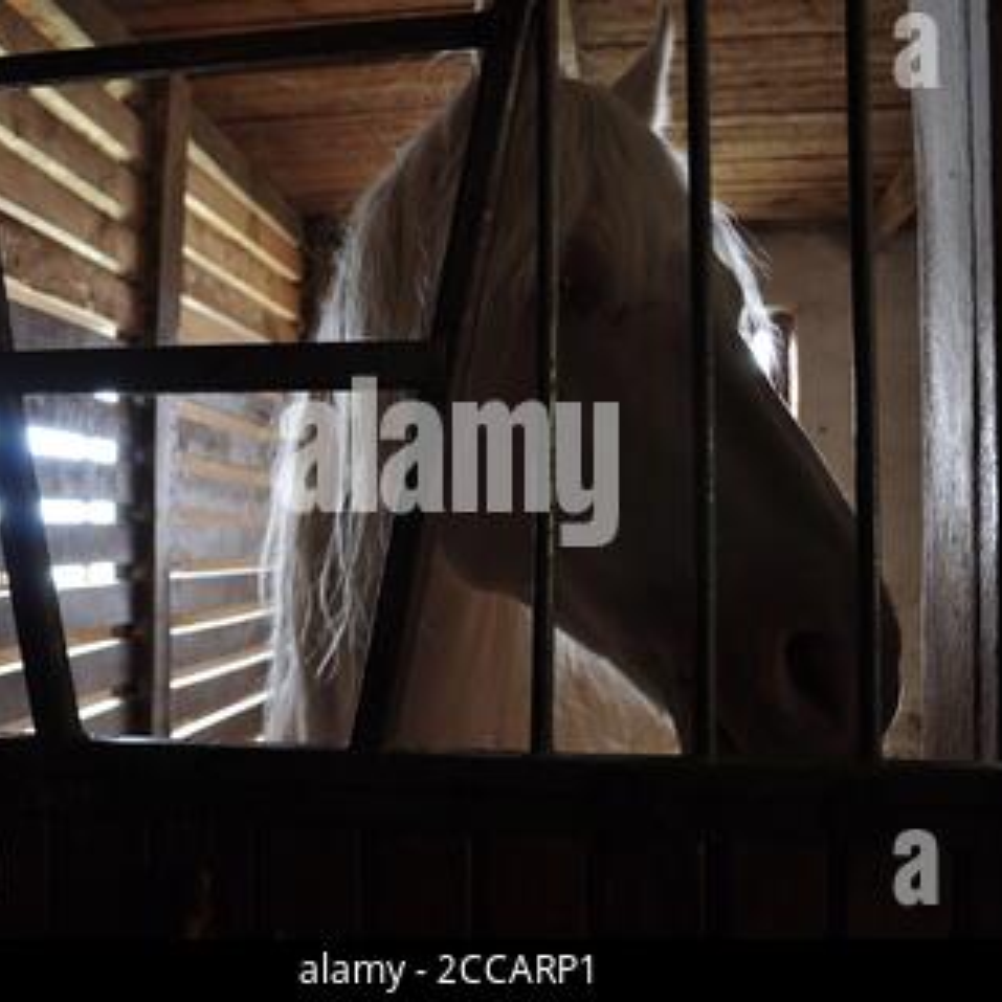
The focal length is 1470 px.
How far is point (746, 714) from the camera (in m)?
1.210
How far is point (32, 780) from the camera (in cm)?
105.2
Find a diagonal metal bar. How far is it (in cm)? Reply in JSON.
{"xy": [246, 51], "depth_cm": 107.2}
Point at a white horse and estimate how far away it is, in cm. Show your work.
Pixel: (658, 472)
Endpoints: (532, 95), (614, 749)
Apparent size = sqrt((614 - 532)^2 + (749 - 95)^2) = 659 px
Actual size: about 62.2 cm
Distance from the camera = focal length * actual size / apparent size = 1470 * 62.2 / 659 = 138.7 cm
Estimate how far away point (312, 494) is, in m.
1.649
